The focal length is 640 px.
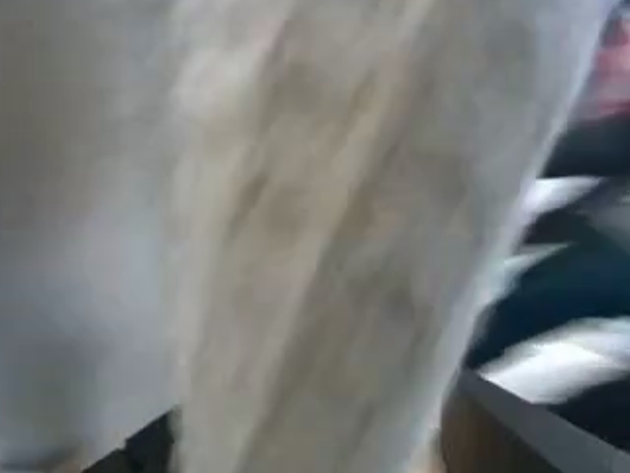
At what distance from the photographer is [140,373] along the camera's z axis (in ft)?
0.79

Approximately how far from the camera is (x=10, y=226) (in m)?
0.22

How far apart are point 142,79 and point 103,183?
8.2 cm

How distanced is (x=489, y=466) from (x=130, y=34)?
1.026 ft

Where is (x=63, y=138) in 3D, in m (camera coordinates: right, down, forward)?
(-0.105, -0.041, 0.265)

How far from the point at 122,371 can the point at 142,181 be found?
0.318ft

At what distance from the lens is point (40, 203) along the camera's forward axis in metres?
0.24

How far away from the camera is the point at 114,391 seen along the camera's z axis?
227 millimetres

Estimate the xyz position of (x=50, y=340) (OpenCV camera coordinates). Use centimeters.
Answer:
(-9.2, 3.6, 21.5)

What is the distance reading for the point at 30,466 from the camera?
18.8 centimetres

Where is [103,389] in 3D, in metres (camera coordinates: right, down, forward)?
(-0.077, 0.055, 0.223)

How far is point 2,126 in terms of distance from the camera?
0.793ft

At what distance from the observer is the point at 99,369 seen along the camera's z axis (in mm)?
225

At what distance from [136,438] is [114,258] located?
194 millimetres

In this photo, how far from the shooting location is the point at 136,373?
0.24m

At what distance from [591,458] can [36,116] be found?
24.8cm

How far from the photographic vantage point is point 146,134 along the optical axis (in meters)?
0.31
